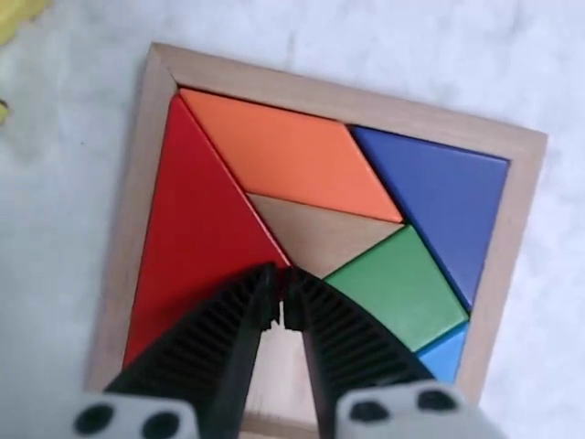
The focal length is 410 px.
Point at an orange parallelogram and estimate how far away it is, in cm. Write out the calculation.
Position in the image: (288, 155)
Endpoints: (282, 199), (300, 114)
Apparent span = sqrt((300 - 282)^2 + (199 - 114)^2) = 87 px
Real span: about 2.5 cm
Distance from the camera = focal length * real span / apparent span = 410 * 2.5 / 87 = 11.8 cm
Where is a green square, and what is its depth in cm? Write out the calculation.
Position in the image: (398, 288)
Endpoints: (367, 251), (428, 345)
Apparent span = sqrt((428 - 367)^2 + (345 - 251)^2) = 112 px
Real span: about 3.5 cm
Distance from the camera = focal length * real span / apparent span = 410 * 3.5 / 112 = 12.8 cm
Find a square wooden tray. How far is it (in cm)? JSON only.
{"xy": [338, 96], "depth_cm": 12.0}
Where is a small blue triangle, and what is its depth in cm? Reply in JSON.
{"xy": [445, 355], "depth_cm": 12.9}
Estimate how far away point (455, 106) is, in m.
0.13
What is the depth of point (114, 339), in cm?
13.0
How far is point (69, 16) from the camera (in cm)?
12.5
